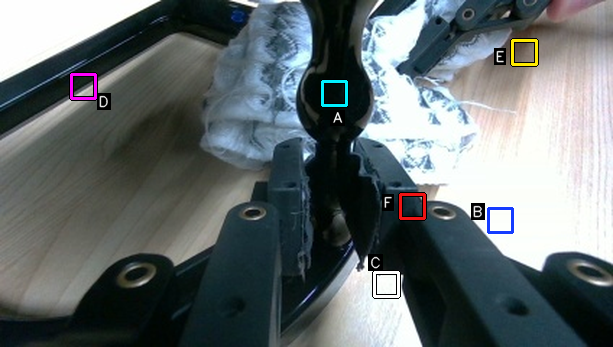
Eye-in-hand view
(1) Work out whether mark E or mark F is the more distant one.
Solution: mark E
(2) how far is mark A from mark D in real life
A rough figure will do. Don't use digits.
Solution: eight inches
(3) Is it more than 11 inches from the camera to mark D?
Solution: no
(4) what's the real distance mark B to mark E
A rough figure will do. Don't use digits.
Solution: five inches
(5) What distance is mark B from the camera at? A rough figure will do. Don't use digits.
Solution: five inches
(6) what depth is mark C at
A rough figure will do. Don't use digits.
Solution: five inches
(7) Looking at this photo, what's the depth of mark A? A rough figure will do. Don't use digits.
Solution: three inches
